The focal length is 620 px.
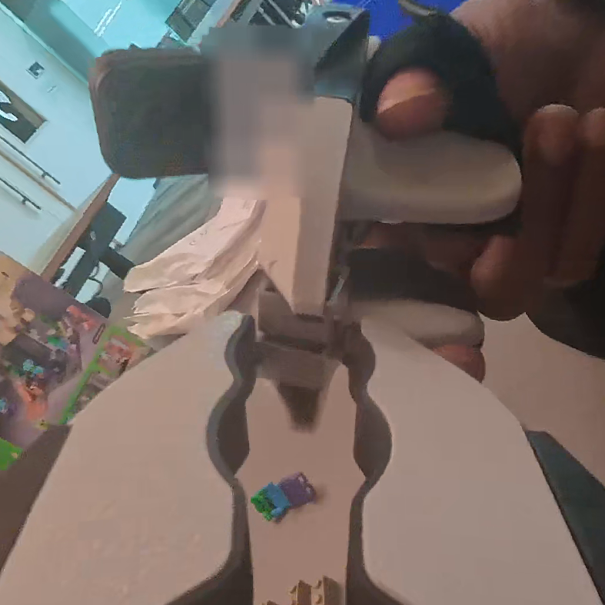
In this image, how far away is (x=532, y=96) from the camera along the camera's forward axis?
0.648ft

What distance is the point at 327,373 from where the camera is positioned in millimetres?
129

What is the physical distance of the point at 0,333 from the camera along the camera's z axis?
0.640m

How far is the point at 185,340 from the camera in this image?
11.4 cm

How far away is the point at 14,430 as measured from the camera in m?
0.601

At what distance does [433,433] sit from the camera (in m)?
0.091

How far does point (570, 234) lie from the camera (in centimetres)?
19.2
